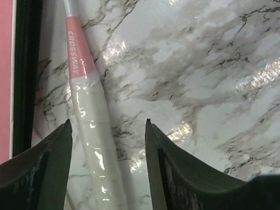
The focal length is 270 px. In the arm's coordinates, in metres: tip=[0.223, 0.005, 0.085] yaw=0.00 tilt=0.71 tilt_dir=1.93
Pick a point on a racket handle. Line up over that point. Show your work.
Racket handle: pixel (96, 162)
Going straight down, the gripper lands at: (138, 100)
Gap right in the picture ~ -0.029 m
Gap up in the picture ~ -0.048 m
Picture right, in the arm's axes = (cos(yaw), sin(yaw)) = (cos(0.00), sin(0.00)) = (1.000, 0.000)
Picture up, in the arm's axes = (-sin(yaw), cos(yaw)) = (0.000, 1.000)
Move = gap right * picture right + gap up * picture up = -0.029 * (1.000, 0.000) + (-0.048) * (0.000, 1.000) = (-0.029, -0.048) m
Goal = tip + move = (0.223, 0.005) + (-0.029, -0.048) = (0.194, -0.043) m
Length of the move = sqrt((-0.029)**2 + (-0.048)**2) = 0.056 m
Lined up before moving (within 0.02 m)? 0.056 >= 0.02, so no
